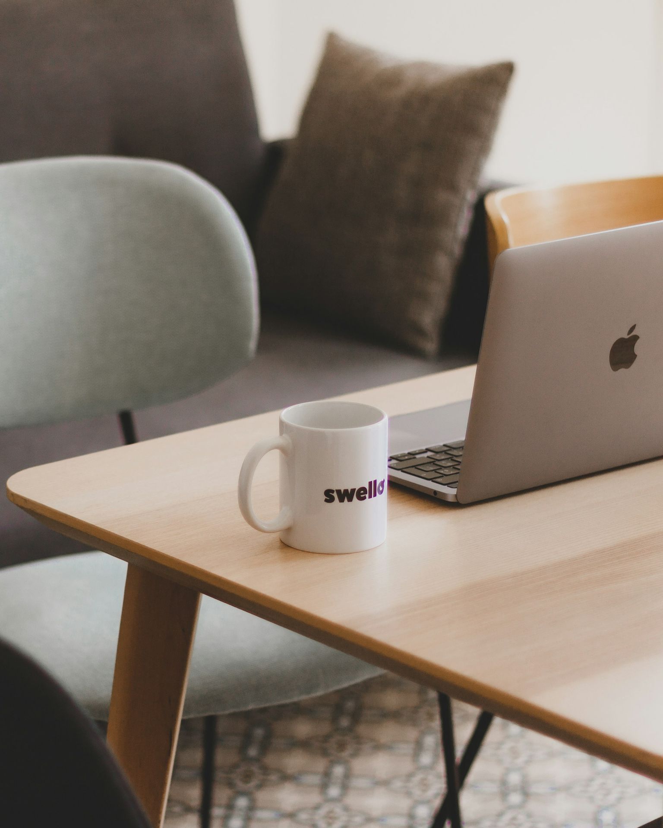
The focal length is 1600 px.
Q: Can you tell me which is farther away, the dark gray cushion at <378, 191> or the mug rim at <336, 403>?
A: The dark gray cushion.
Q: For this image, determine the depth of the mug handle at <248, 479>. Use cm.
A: About 113.6 cm.
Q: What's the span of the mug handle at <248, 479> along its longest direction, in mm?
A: About 67 mm.
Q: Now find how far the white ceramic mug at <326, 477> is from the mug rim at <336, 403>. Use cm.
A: About 9.8 cm.
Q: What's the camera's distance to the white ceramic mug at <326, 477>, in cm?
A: About 112.9 cm.
